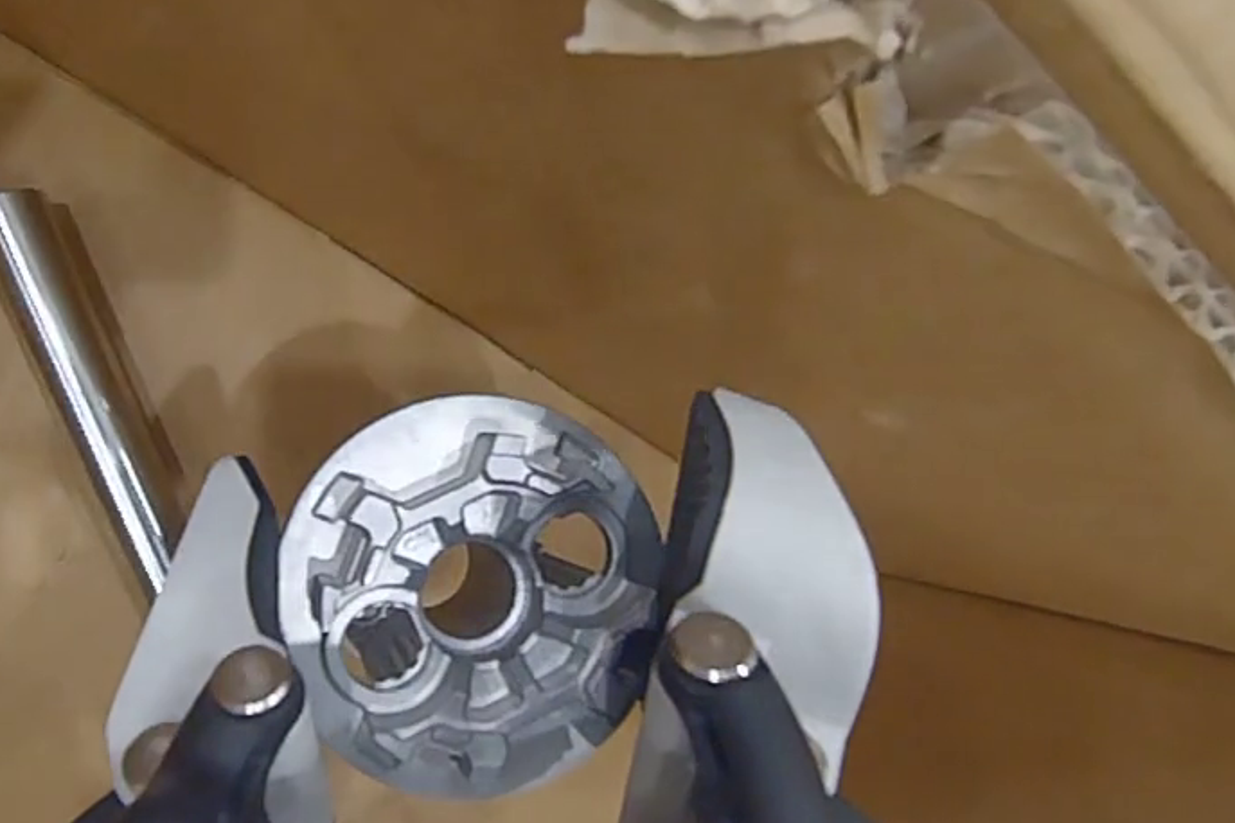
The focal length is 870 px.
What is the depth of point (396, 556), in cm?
11.0
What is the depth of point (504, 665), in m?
0.111
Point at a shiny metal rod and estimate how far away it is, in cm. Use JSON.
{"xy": [35, 252], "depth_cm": 16.7}
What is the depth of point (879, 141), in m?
0.081
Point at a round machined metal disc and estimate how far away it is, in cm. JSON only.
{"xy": [522, 660], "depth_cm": 11.1}
